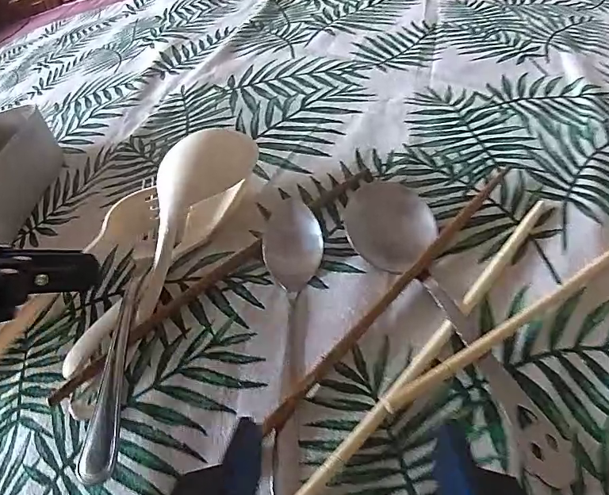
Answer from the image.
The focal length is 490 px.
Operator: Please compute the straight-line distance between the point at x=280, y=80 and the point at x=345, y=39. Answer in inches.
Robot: 3.3 inches
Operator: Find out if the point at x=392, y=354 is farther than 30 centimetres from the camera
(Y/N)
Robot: N
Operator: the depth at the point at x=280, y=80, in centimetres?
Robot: 37.1 centimetres
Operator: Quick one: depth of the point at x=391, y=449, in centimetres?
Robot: 16.8 centimetres
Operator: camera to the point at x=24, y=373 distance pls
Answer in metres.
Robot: 0.225 metres
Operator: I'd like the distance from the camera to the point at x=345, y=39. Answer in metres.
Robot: 0.406 metres
